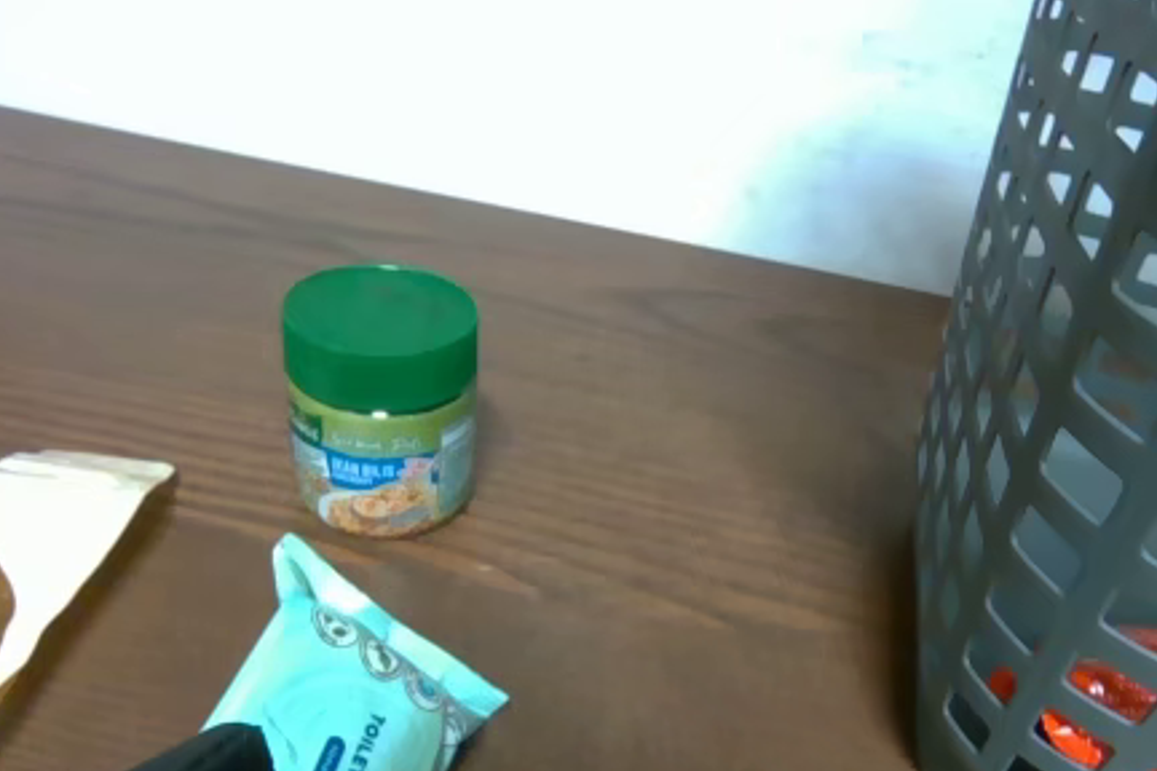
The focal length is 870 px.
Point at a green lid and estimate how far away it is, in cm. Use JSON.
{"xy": [378, 322], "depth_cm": 29.6}
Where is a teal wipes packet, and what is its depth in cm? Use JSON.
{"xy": [365, 705], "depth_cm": 22.4}
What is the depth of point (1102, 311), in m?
0.181
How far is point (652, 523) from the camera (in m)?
0.370
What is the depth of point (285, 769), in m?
0.199
